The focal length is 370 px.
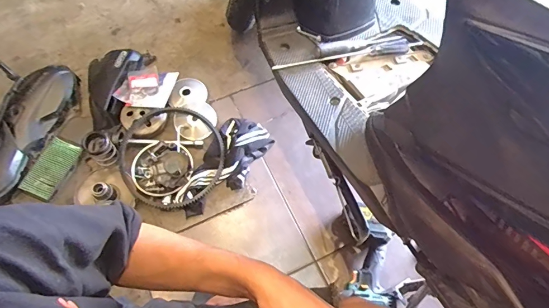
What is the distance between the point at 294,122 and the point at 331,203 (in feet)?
0.895

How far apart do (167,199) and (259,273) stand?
2.010 feet

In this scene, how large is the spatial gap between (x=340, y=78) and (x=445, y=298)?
0.466 metres

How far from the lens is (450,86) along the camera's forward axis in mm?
426

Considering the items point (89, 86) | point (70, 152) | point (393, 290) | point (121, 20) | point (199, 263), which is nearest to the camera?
point (199, 263)

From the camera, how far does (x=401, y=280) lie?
866 millimetres

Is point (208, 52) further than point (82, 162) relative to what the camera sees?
Yes

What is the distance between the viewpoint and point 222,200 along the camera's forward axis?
0.958 m

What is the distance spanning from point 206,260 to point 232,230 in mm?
533

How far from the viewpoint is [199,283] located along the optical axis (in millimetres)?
425

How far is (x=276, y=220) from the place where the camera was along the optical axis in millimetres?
953

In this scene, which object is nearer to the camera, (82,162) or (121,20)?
(82,162)

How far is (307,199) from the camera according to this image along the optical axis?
981mm

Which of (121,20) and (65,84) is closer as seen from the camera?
(65,84)

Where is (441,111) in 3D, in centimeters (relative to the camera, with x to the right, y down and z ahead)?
(19.7, -5.0, 43.2)

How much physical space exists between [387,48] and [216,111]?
52.7 cm

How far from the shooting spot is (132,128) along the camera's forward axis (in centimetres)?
101.9

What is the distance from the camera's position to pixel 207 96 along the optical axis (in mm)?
1108

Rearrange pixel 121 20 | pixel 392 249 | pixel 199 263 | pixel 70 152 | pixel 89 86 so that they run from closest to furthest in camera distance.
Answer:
pixel 199 263, pixel 392 249, pixel 70 152, pixel 89 86, pixel 121 20

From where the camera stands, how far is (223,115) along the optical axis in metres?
1.085

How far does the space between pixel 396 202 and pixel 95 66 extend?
103.7cm

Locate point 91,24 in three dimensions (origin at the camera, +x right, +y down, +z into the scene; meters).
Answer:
(-0.642, -0.457, 1.289)

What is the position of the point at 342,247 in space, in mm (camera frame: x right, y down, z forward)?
(171, 233, 913)
